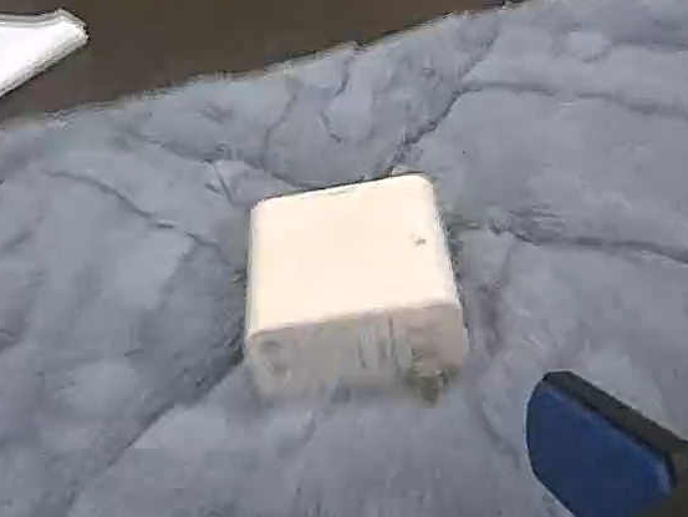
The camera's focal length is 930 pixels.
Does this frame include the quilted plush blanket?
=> yes
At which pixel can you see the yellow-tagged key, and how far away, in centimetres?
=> The camera can't see the yellow-tagged key from here.
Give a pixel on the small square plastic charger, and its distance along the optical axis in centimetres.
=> x=352, y=285, 21.3 centimetres
